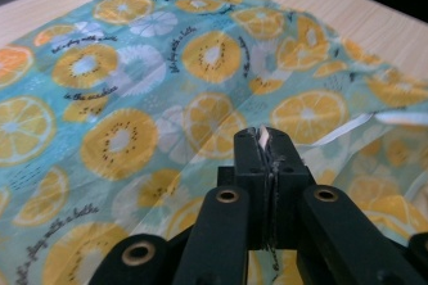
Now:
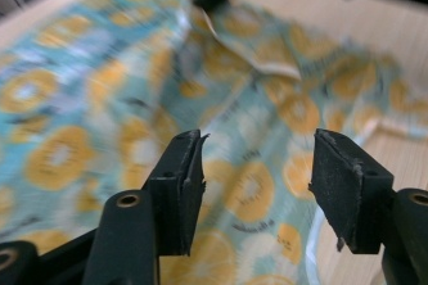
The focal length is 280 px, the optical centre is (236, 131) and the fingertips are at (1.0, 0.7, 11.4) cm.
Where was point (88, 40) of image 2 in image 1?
[151, 21]
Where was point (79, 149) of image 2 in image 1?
[139, 135]
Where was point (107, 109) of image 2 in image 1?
[171, 96]
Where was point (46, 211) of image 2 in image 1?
[105, 202]
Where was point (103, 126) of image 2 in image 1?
[166, 113]
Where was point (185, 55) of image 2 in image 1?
[255, 50]
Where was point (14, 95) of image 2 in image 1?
[71, 68]
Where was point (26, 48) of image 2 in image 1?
[83, 19]
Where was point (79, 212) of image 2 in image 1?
[139, 206]
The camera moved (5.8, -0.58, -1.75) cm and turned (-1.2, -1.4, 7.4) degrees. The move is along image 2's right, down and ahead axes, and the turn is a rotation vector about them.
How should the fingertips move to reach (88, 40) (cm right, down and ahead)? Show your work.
In image 1: (151, 21)
Lens distortion: small
With the camera's turn undone = (151, 21) rotated by (1.2, 1.4, -7.4) degrees = (144, 27)
Disparity in x = 144 - 88 = 56 px
Pixels from centre = 144 - 236 = -92 px
Depth = (focal length · move right - pixels from centre · move ahead) / disparity = (280 · 5.8 - (-92) · (-1.75)) / 56 = (1624 - 161) / 56 = 1463 / 56 = 26.1 cm
Right of the camera ≈ -14.0 cm
Down from the camera ≈ -8.6 cm
Offset = (right, down, depth) - fingertips = (-14.0, -8.6, 26.1) - (1.0, 0.7, 11.4) = (-15.0, -9.3, 14.7) cm
Between the fingers? no
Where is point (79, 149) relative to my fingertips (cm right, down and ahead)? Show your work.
In image 1: (139, 135)
Lens distortion: small
With the camera's turn undone = (139, 135) rotated by (1.2, 1.4, -7.4) degrees = (148, 141)
Disparity in x = 148 - 79 = 69 px
Pixels from centre = 148 - 236 = -88 px
Depth = (focal length · move right - pixels from centre · move ahead) / disparity = (280 · 5.8 - (-88) · (-1.75)) / 69 = (1624 - 154) / 69 = 1470 / 69 = 21.3 cm
Right of the camera ≈ -12.1 cm
Down from the camera ≈ 1.4 cm
Offset = (right, down, depth) - fingertips = (-12.1, 1.4, 21.3) - (1.0, 0.7, 11.4) = (-13.1, 0.7, 9.9) cm
Between the fingers? no
